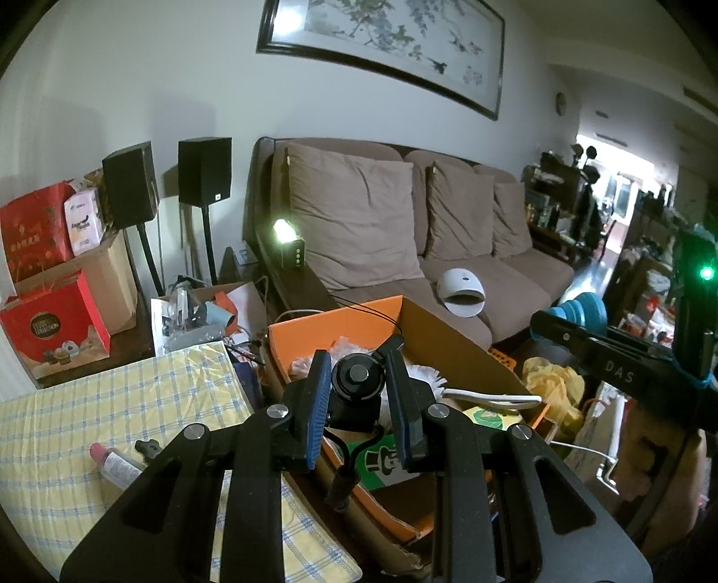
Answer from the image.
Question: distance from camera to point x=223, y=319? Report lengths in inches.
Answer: 27.1

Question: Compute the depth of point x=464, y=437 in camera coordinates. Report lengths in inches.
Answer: 2.6

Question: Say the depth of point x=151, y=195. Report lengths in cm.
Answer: 61.1

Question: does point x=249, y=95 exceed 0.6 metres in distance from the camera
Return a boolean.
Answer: true

